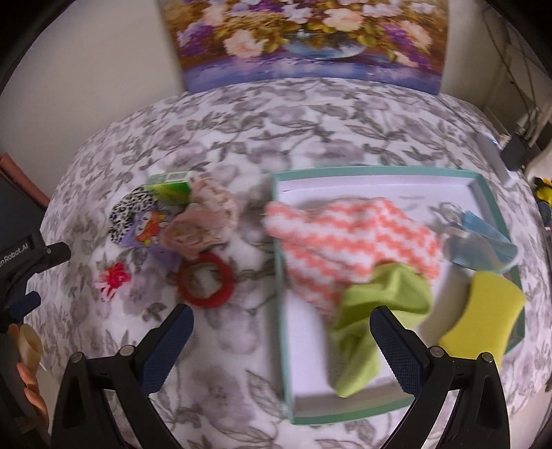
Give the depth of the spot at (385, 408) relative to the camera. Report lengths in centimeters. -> Approx. 11.9 centimeters.
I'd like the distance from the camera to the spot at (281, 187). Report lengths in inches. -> Approx. 8.8 inches.
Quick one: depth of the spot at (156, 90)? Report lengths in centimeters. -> Approx. 39.0 centimeters.
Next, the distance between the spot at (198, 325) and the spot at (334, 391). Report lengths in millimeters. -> Approx. 142 millimeters.
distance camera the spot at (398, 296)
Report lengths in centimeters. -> Approx. 14.2 centimeters.
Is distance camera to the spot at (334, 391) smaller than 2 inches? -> No.
